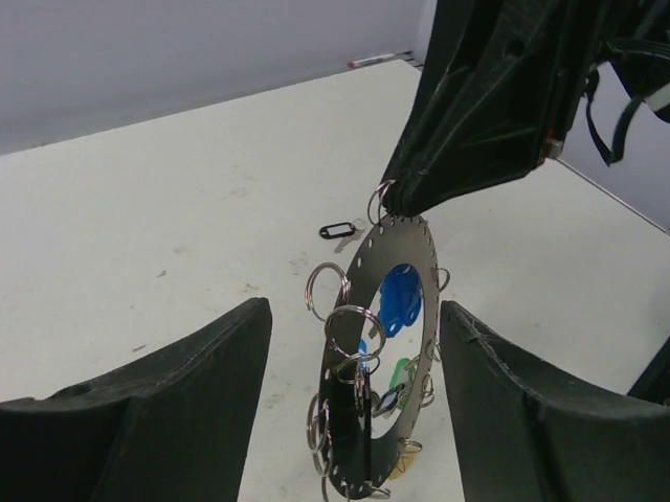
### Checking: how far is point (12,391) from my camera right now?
16.1 inches or so.

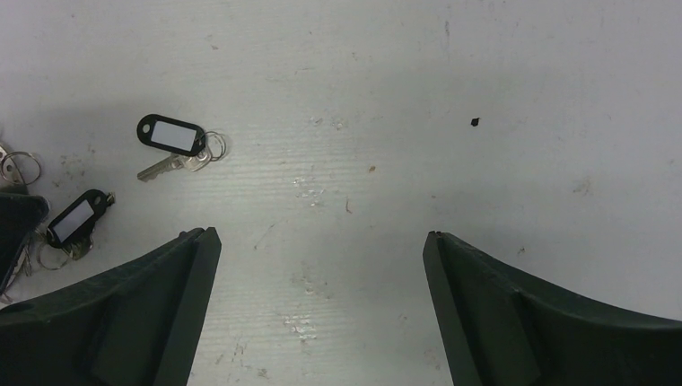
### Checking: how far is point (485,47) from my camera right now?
9.8 inches or so.

